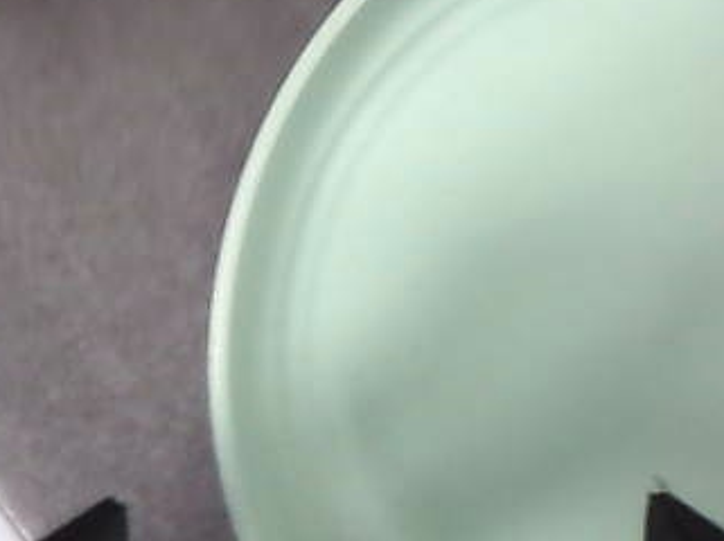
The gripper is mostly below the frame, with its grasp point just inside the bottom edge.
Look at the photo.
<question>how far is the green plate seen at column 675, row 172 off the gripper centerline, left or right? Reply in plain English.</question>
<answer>The left/right gap between the gripper fingers and the green plate seen at column 675, row 172 measures 6.4 centimetres to the right.</answer>
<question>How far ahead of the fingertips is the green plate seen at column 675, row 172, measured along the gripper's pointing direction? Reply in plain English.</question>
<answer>To be level with the green plate seen at column 675, row 172, the gripper must still advance 11.9 centimetres.</answer>
